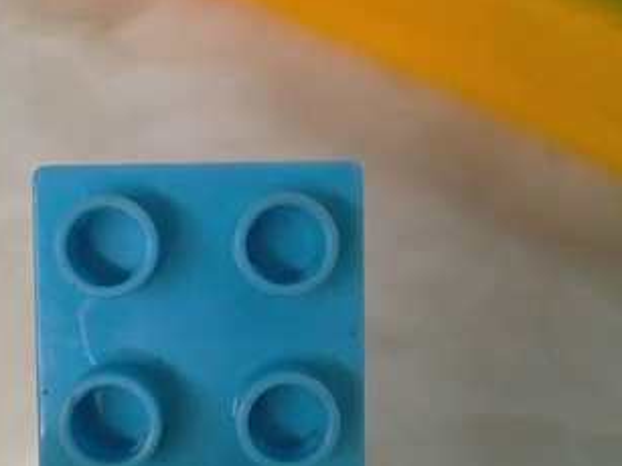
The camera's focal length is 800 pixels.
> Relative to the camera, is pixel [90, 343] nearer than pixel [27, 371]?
yes
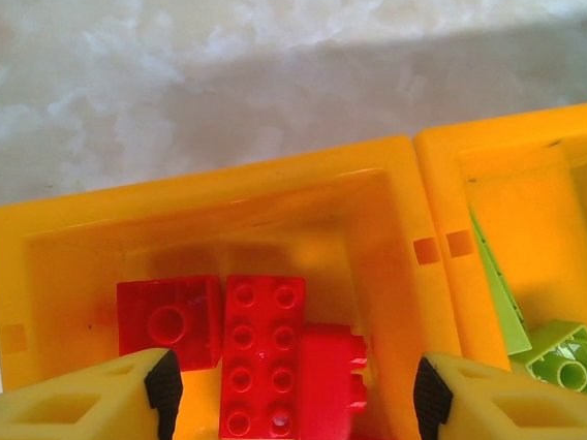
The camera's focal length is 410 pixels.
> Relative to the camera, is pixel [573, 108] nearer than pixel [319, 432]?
yes
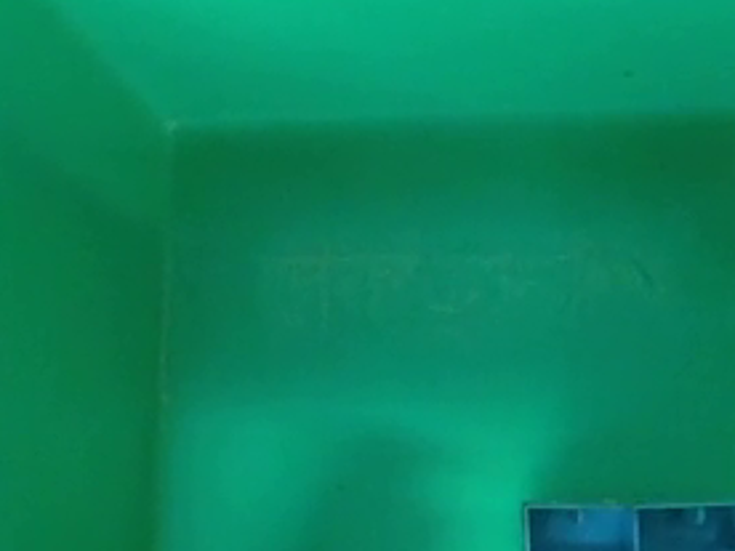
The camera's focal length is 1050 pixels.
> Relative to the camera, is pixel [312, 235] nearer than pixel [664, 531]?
no
